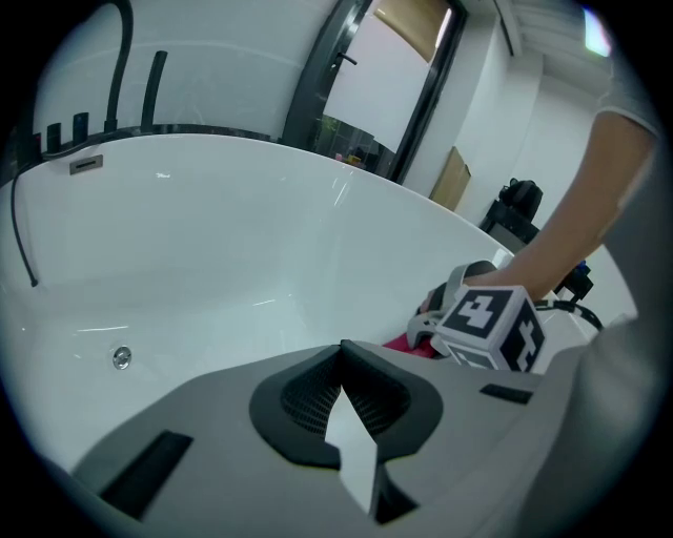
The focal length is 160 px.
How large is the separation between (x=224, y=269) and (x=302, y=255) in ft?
0.732

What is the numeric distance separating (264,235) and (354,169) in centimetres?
31.5

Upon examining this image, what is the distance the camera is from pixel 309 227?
440 mm

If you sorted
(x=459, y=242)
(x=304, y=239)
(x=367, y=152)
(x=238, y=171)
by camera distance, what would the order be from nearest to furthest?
1. (x=459, y=242)
2. (x=238, y=171)
3. (x=304, y=239)
4. (x=367, y=152)

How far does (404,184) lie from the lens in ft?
3.694

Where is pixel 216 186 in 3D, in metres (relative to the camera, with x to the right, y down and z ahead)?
(-0.264, -0.178, 0.271)

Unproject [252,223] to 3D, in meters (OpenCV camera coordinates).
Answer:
(-0.209, -0.111, 0.356)

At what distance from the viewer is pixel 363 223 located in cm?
39.0

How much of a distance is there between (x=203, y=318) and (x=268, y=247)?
279 mm

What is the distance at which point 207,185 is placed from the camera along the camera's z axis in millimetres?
260

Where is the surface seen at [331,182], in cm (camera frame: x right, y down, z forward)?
(-1.7, -23.9, 40.7)

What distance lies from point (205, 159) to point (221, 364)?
0.472 m

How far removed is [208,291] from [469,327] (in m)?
0.533

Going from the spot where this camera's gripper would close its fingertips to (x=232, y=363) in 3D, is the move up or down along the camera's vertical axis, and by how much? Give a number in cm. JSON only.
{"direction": "down", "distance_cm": 18.5}

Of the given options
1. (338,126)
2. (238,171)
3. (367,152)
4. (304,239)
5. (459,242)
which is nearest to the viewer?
(459,242)

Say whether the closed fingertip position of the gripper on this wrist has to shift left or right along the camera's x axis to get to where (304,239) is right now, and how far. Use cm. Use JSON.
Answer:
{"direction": "left", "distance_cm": 10.5}

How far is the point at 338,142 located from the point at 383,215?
0.784 metres

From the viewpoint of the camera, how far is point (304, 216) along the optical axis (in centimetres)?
41.9

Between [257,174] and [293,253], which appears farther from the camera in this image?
[293,253]

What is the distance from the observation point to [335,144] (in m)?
0.806

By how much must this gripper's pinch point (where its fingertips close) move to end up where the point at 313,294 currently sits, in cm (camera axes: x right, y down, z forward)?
(-7.8, 2.4, 34.6)

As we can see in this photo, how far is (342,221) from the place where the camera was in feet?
1.418

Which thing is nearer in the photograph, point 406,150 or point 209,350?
point 209,350

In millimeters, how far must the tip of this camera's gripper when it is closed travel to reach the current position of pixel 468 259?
262

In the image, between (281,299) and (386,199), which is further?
(281,299)

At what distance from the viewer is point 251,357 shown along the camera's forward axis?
1.149ft

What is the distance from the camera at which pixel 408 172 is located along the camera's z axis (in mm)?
1075
